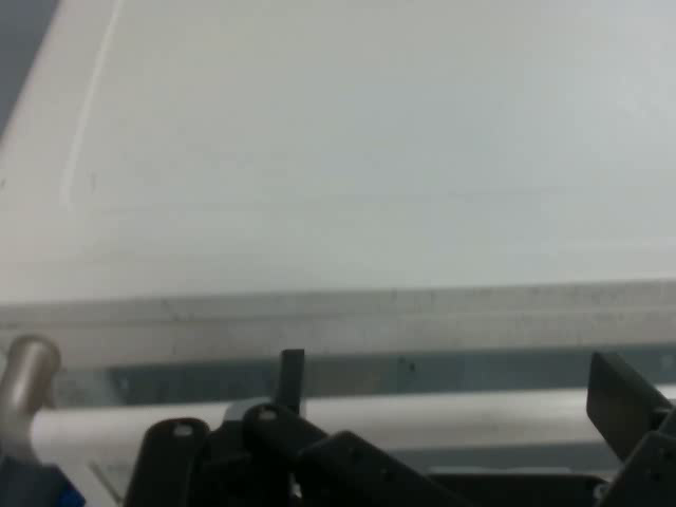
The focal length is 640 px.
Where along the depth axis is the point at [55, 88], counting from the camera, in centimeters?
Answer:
Maybe 35.4 cm.
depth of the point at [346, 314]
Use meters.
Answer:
Approximately 0.284 m.
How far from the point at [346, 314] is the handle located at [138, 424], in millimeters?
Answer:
That's roughly 96 mm.
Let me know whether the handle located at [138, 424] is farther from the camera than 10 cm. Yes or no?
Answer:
Yes.
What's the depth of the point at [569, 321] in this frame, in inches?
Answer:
11.4 in from the camera.
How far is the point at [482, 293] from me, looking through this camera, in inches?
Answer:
Approximately 10.9 in.
